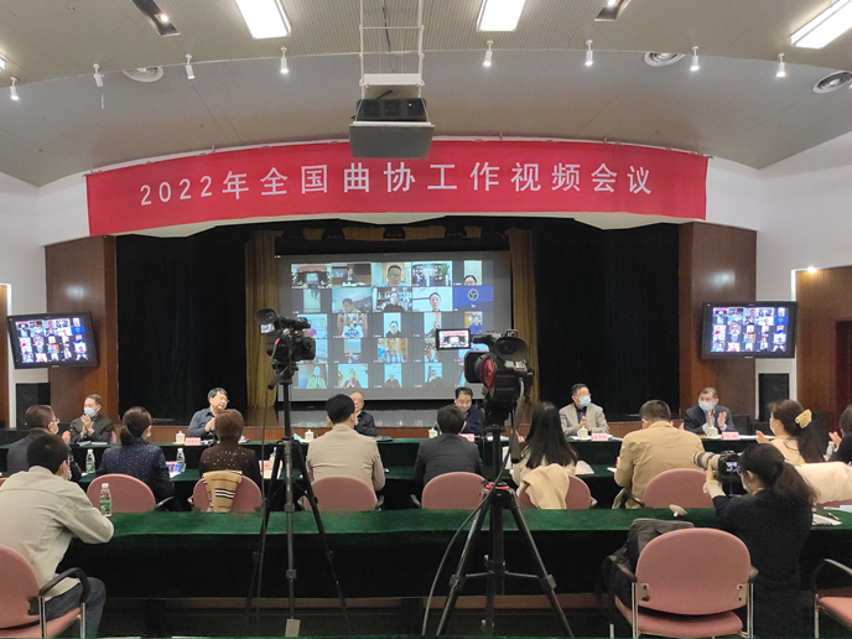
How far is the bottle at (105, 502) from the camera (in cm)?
412.0
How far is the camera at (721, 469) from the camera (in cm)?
330.0
